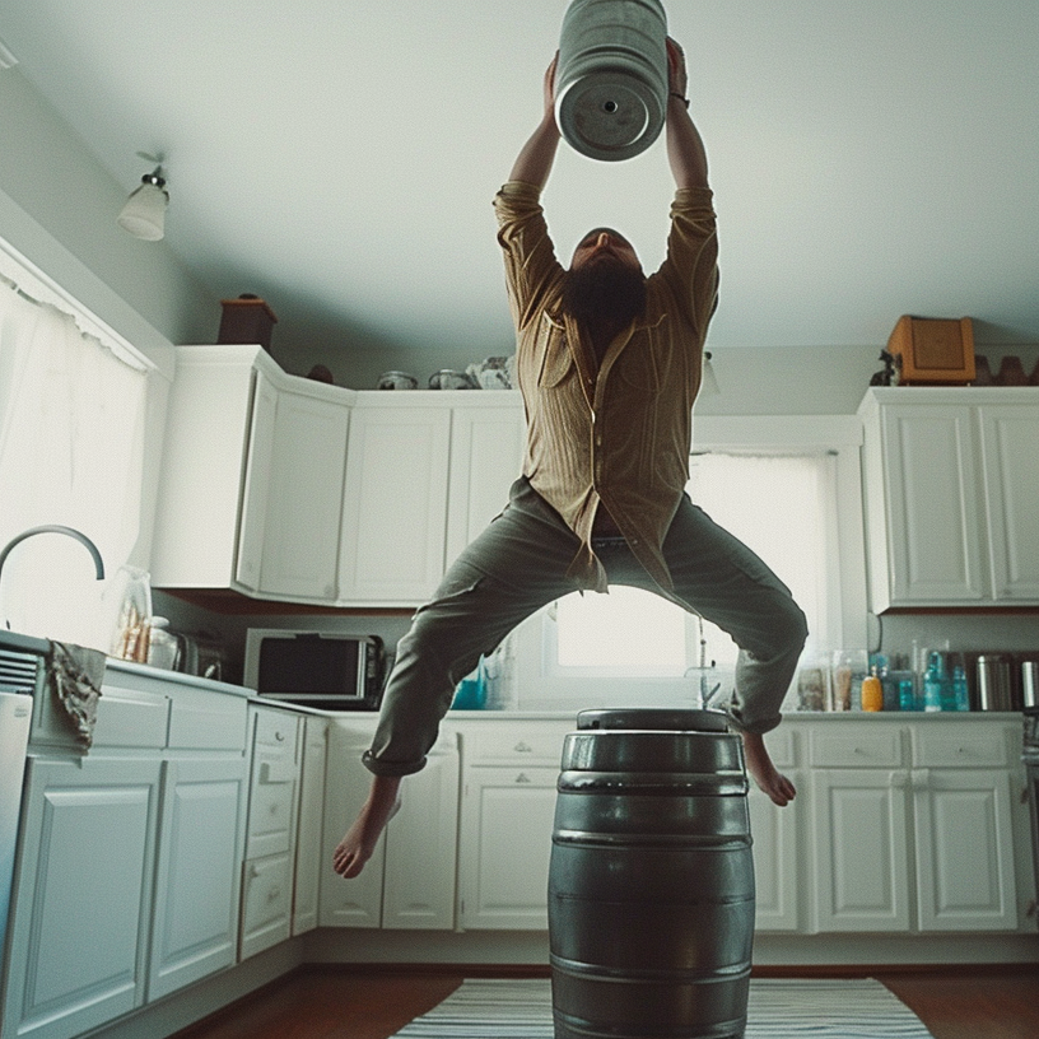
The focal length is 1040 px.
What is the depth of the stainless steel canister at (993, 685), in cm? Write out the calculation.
Opposite edges: (996, 652), (996, 711)
Physical span ≈ 25.0 cm
Apparent span = 711 − 652 = 59 px
Depth = focal length × physical span / apparent span = 1040 × 25.0 / 59 = 440.7 cm
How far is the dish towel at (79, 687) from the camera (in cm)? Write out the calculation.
Opposite edges: (100, 651), (84, 747)
Physical span ≈ 21.5 cm
Apparent span = √((100 − 84)² + (747 − 651)²) = 97 px
Depth = focal length × physical span / apparent span = 1040 × 21.5 / 97 = 230.5 cm
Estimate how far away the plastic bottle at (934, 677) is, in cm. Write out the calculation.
Opposite edges: (934, 651), (934, 711)
Physical span ≈ 25.8 cm
Apparent span = 711 − 651 = 60 px
Depth = focal length × physical span / apparent span = 1040 × 25.8 / 60 = 447.2 cm
